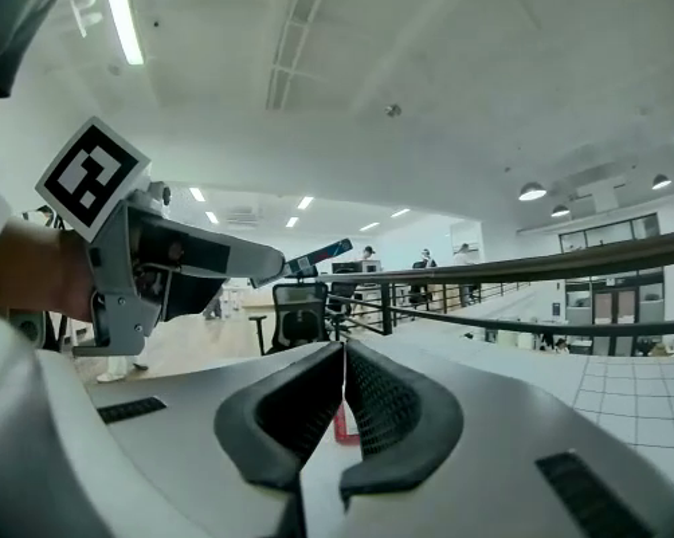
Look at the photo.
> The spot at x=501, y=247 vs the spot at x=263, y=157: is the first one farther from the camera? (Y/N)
Y
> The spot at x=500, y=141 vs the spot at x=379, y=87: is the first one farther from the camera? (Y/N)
Y
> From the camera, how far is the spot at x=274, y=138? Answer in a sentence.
Seen from the camera, the spot at x=274, y=138 lies at a depth of 2.44 m.
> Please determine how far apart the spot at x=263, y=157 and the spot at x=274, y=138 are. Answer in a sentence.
In the real scene, the spot at x=263, y=157 and the spot at x=274, y=138 are separated by 0.34 m, point to point.
